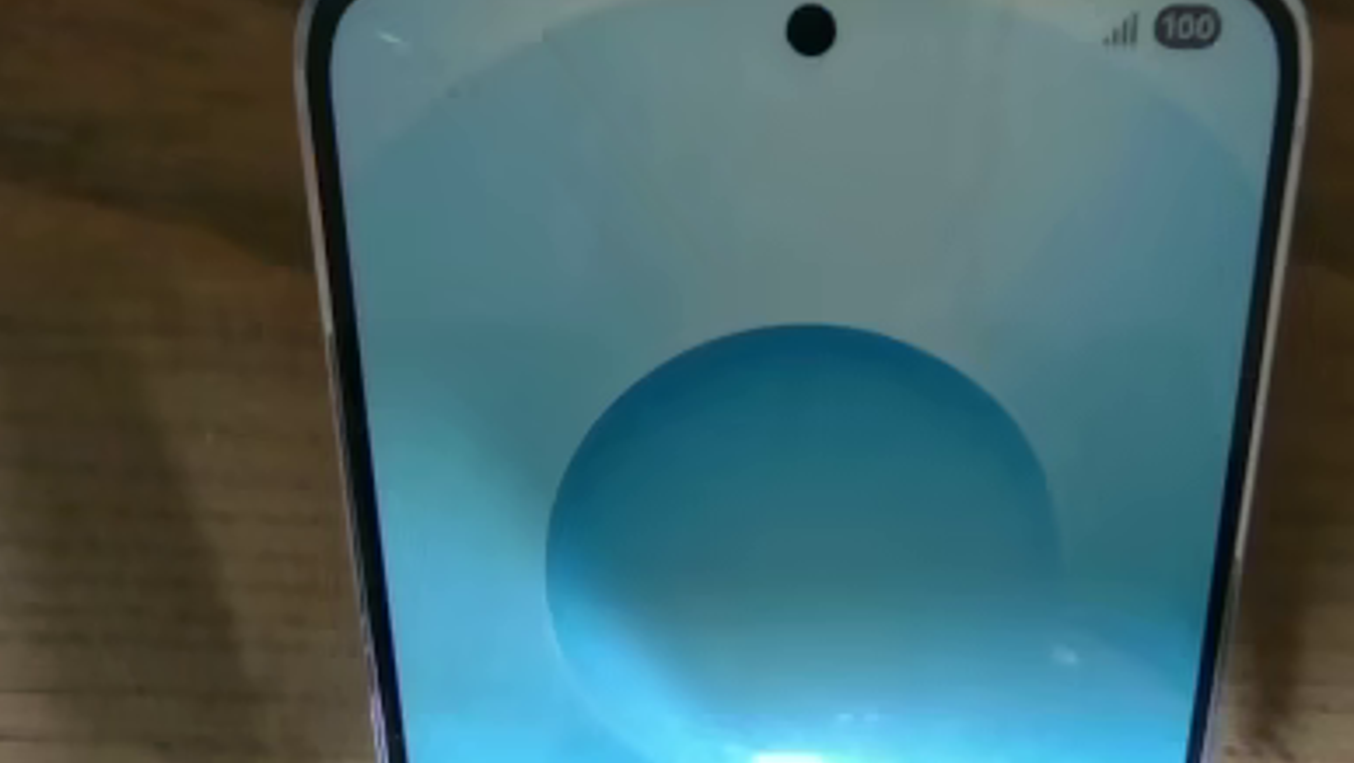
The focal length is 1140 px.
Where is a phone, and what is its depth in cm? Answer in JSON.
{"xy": [802, 215], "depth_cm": 8.3}
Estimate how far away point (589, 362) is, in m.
0.085
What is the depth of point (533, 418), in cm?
8.6
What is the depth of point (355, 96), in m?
0.078
